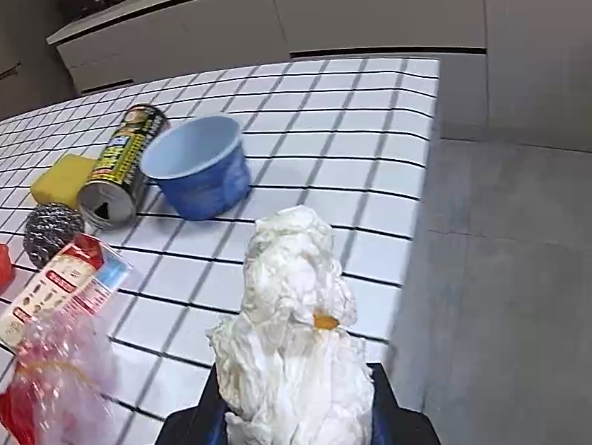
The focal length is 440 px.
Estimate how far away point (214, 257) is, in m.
0.303
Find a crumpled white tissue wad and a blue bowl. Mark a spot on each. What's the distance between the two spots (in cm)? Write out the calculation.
Crumpled white tissue wad: pixel (297, 343), depth ≈ 8.7 cm
Blue bowl: pixel (198, 170), depth ≈ 29.3 cm
Difference in the image plane ≈ 10.5 cm
Depth difference = 29.3 - 8.7 = 20.6 cm
Distance = √(difference in the image plane² + depth difference²) = √(10.5² + 20.6²) = 23.1 cm
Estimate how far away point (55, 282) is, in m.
0.288
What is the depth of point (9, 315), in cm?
27.0
